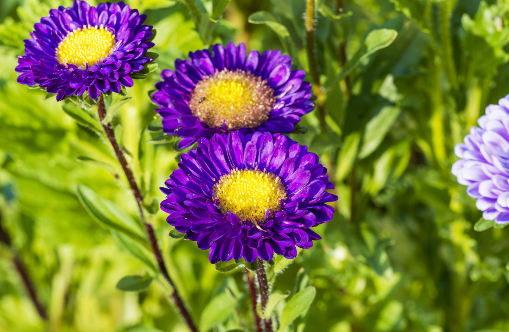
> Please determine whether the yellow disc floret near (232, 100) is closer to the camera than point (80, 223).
yes
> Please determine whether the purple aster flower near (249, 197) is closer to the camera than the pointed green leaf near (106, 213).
yes
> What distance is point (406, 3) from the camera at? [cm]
I'd estimate 29.5 cm.
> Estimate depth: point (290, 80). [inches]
Roughly 9.9 in from the viewpoint.
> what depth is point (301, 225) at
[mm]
About 209 mm from the camera.
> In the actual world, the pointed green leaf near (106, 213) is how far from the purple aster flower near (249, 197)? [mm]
Just about 89 mm.
